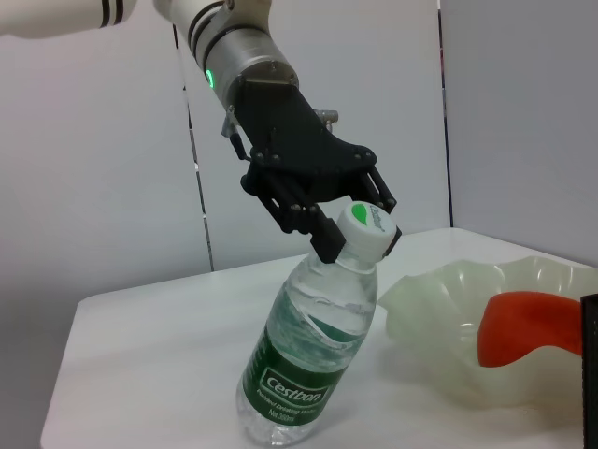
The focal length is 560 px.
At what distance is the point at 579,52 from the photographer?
0.648 meters

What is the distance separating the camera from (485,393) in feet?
1.283

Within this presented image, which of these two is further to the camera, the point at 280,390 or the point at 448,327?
the point at 448,327

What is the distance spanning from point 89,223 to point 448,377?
23.41 inches

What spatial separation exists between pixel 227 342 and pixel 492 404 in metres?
0.273

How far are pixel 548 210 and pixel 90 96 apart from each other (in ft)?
2.093

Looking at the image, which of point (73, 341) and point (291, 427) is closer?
point (291, 427)

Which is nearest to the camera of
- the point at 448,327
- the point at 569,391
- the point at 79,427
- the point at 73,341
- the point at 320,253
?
the point at 320,253

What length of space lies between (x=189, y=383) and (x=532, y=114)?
1.784 ft

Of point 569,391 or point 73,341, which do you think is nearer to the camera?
point 569,391

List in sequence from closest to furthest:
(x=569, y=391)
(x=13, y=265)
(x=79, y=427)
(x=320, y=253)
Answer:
1. (x=320, y=253)
2. (x=569, y=391)
3. (x=79, y=427)
4. (x=13, y=265)

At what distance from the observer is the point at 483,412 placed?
39.9cm

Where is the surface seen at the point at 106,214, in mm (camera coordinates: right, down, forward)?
(-290, -16, 829)

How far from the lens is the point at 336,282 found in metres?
0.330

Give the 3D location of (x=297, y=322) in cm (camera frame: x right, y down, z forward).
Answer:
(-0.5, 5.7, 33.5)

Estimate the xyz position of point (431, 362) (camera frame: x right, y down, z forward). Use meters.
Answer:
(0.091, 0.099, 0.411)

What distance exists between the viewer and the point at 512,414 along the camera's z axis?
1.285ft

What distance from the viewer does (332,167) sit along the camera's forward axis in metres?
0.347

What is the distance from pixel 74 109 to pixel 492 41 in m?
0.587

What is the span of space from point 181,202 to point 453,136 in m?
0.444

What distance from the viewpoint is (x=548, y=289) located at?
526mm

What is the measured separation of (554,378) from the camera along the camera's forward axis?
36.0 centimetres

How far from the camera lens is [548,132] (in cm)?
71.8
